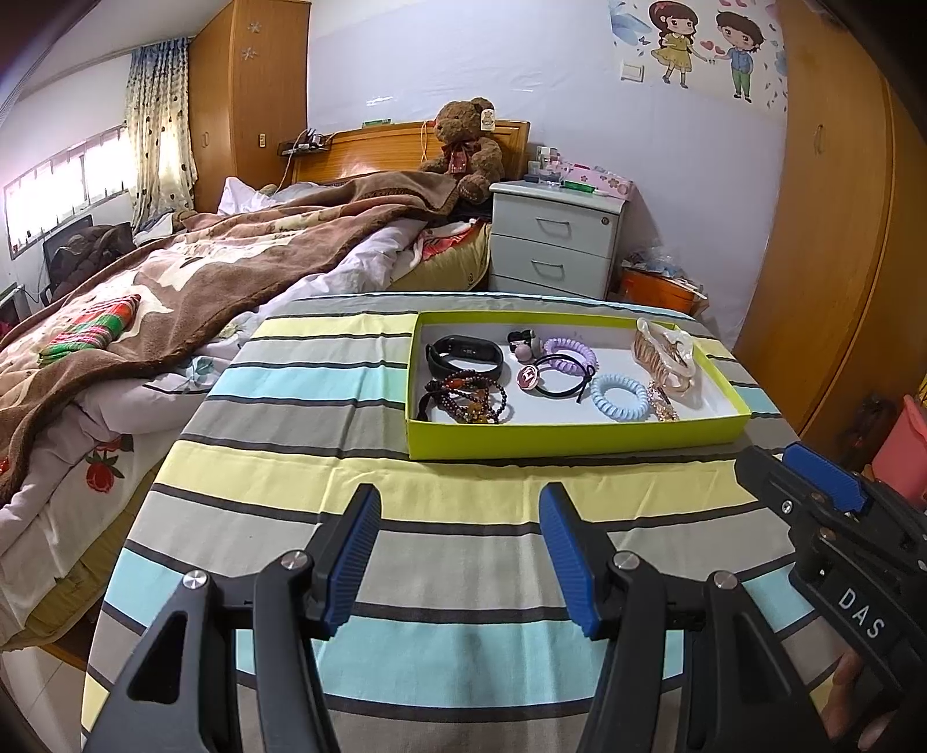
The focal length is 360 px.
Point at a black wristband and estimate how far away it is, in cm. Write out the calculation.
Position in the image: (458, 346)
Edge pixels: (426, 356), (503, 359)
Apparent size = √((503 − 426)² + (359 − 356)²) = 77 px
Physical size ≈ 6.6 cm
Depth = focal length × physical size / apparent size = 360 × 6.6 / 77 = 30.9 cm
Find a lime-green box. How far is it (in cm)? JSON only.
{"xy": [433, 440], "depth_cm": 21.6}
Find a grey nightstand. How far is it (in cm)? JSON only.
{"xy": [555, 239], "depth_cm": 96.8}
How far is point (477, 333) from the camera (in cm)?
33.5
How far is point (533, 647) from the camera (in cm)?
13.8
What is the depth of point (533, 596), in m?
0.160
